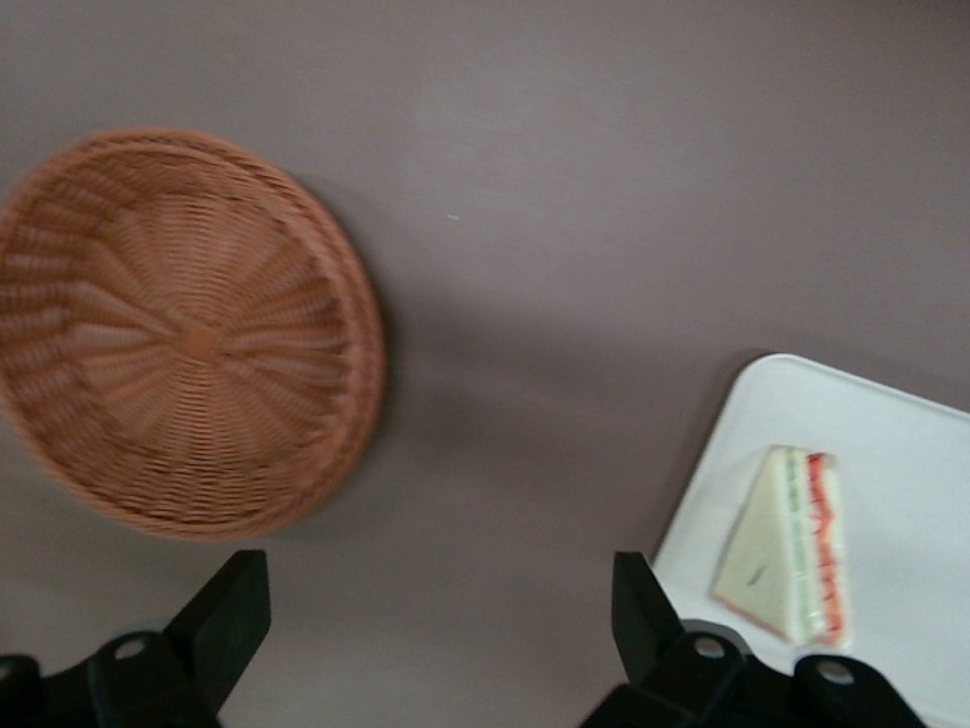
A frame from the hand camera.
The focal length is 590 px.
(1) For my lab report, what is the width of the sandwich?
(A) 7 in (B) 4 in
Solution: B
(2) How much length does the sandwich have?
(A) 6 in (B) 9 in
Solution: A
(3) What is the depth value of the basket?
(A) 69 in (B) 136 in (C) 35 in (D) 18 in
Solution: D
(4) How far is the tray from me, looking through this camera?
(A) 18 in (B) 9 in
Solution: A
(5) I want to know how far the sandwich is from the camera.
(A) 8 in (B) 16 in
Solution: B
